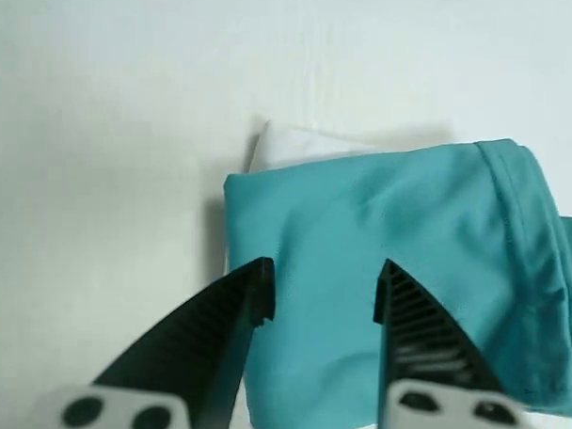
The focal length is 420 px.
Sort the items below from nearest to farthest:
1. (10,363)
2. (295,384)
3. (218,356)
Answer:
(218,356), (295,384), (10,363)

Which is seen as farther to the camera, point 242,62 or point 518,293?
point 242,62

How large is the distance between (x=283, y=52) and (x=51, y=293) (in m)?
0.18

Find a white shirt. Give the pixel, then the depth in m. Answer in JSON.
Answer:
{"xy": [293, 148], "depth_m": 0.232}

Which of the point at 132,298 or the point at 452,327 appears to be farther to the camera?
the point at 132,298

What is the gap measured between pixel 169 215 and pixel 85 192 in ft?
0.15

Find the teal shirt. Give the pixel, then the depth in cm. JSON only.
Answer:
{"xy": [430, 230], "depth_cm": 21.1}

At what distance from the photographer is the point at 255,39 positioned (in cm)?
24.9

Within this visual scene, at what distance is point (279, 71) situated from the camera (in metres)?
0.25

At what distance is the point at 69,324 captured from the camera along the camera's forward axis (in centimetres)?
22.1

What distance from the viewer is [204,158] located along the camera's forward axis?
238mm

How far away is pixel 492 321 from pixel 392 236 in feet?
0.20

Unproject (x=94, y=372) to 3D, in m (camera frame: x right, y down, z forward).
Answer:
(-0.098, 0.080, 0.221)

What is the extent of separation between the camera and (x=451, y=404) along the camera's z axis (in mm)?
75

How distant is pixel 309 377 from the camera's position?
186 millimetres

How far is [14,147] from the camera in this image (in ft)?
0.75

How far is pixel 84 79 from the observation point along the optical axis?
0.23 meters

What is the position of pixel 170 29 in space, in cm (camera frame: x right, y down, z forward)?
(-6.5, -10.5, 24.4)

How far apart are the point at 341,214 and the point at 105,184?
126mm
